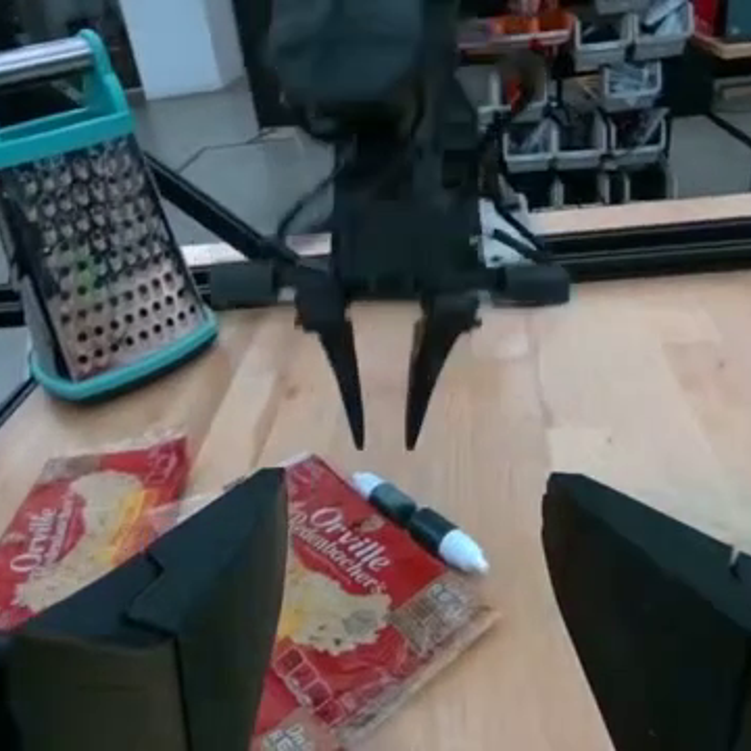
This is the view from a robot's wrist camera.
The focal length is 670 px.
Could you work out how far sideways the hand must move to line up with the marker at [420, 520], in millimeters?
Right by 28 mm
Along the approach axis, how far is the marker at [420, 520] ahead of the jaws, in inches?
8.6 in
